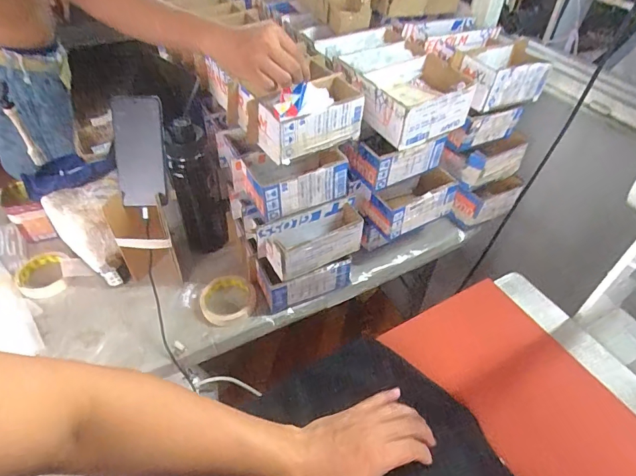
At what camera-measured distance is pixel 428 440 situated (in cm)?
46.7

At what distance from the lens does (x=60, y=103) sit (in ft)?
3.59

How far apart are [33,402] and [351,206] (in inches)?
22.21

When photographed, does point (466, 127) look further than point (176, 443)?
Yes

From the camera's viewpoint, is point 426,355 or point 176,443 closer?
point 176,443

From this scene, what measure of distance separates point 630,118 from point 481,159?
261 mm

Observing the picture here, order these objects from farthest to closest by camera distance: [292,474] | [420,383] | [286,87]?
[286,87], [420,383], [292,474]

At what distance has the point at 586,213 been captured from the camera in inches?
35.33

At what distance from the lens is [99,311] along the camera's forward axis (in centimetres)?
76.9

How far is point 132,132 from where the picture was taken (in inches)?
27.18

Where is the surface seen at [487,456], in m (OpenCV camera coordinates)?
(0.181, 0.233, 0.452)

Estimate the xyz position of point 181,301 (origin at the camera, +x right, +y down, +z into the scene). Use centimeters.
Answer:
(-25.2, 11.7, 78.0)

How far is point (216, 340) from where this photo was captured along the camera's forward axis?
0.72m

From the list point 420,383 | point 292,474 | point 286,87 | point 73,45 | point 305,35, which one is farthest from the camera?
point 73,45

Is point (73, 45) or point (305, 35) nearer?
point (305, 35)

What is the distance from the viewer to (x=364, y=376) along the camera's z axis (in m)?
0.53

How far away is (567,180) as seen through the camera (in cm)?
87.3

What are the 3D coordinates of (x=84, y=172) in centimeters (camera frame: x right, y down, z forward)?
(-46.4, -13.1, 84.2)

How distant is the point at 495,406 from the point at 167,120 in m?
0.63

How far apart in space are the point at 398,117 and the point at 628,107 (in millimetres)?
437

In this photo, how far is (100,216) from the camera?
75.4 centimetres

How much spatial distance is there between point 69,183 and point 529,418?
87.1 centimetres

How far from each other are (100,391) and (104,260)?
1.727 feet
